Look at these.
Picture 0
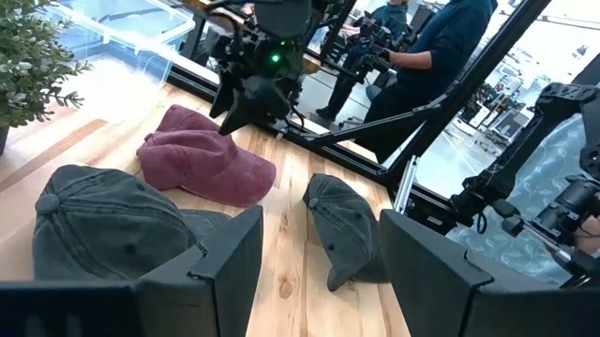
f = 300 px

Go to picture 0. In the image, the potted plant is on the left.
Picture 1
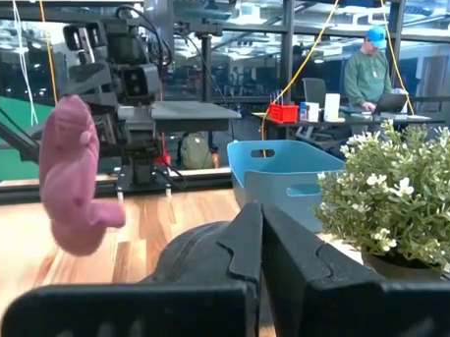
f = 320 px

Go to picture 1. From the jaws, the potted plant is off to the right as seen in the photo.
